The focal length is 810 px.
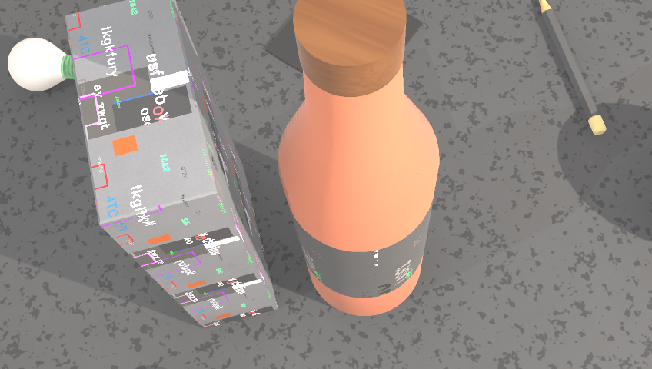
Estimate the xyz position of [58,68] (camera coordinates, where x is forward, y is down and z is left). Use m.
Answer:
(0.458, -0.066, 0.152)

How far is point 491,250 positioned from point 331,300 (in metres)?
0.090

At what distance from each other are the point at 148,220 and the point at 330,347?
0.564 ft

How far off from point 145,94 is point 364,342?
193mm

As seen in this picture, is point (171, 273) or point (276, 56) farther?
point (276, 56)

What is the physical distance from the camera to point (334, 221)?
286mm

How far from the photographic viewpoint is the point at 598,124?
1.445 feet

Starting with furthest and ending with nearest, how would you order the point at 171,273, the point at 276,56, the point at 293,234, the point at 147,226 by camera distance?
the point at 276,56, the point at 293,234, the point at 171,273, the point at 147,226

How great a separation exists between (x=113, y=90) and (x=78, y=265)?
186 mm

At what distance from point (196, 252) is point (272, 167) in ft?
0.482

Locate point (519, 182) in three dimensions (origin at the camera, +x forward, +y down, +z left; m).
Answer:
(0.438, -0.001, -0.105)

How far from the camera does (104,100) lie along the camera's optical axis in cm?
27.7

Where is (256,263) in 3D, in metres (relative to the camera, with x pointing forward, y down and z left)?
(0.354, 0.035, 0.030)

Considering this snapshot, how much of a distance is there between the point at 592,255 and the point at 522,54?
12.4 cm

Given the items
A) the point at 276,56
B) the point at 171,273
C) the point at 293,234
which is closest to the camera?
the point at 171,273

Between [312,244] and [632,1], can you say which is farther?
[632,1]

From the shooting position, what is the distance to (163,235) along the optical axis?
28.5cm

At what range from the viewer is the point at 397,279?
1.197ft

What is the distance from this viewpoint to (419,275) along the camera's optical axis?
422 millimetres

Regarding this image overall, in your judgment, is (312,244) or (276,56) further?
(276,56)

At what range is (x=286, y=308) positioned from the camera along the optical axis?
421 millimetres

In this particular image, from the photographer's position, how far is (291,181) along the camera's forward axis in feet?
0.949

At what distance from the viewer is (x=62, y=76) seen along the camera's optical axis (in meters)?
0.462
